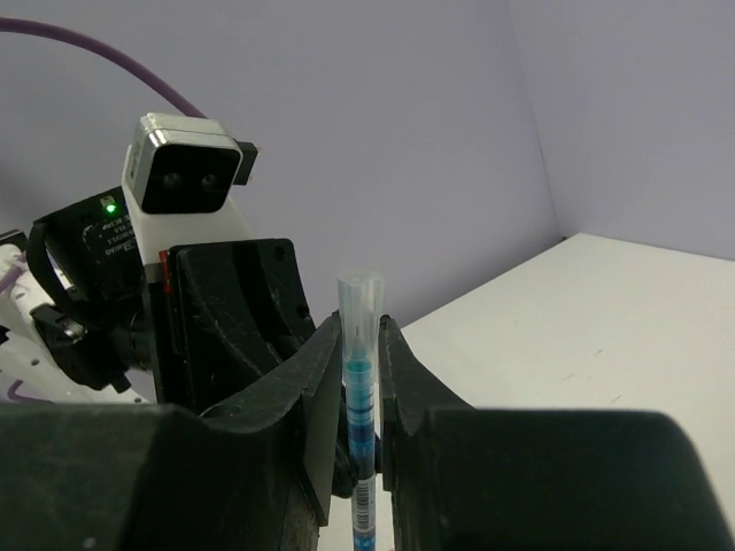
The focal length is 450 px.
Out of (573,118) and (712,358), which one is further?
(573,118)

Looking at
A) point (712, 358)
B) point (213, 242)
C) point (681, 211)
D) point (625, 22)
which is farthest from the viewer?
point (681, 211)

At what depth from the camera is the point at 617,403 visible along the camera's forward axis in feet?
1.57

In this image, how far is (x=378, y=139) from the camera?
0.75m

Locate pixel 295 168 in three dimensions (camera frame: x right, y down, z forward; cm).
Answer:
(-12.9, -16.4, 70.8)

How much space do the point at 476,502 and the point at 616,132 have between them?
802 mm

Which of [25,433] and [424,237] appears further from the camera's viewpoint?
[424,237]

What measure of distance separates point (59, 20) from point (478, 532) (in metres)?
0.74

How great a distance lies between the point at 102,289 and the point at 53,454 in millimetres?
253

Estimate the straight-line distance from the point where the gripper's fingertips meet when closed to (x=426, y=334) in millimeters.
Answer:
612

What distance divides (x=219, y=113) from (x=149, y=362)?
0.50 m

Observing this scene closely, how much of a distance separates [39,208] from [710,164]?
0.89 metres

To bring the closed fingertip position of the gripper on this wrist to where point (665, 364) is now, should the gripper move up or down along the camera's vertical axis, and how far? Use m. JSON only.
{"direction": "down", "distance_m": 0.085}

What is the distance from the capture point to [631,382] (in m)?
0.50

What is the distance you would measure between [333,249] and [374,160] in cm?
16.5

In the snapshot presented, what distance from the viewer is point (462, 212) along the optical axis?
0.84 m

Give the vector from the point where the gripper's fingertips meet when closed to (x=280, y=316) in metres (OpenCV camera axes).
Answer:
(-0.039, 0.002, 0.062)

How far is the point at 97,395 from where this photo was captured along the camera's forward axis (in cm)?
43.4

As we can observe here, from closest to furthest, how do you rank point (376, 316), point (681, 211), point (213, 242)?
point (376, 316) < point (213, 242) < point (681, 211)

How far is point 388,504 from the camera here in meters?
0.06

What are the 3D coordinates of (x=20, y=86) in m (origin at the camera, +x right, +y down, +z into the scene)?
(-0.442, -0.230, 0.552)

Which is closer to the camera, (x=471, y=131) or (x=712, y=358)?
(x=712, y=358)

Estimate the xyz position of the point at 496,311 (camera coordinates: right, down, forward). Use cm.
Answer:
(19.4, 6.4, 73.6)

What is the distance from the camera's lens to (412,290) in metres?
0.84

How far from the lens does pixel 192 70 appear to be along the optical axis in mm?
622

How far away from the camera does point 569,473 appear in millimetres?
31

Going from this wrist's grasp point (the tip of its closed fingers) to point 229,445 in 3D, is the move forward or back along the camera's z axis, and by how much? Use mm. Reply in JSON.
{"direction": "back", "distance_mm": 104}
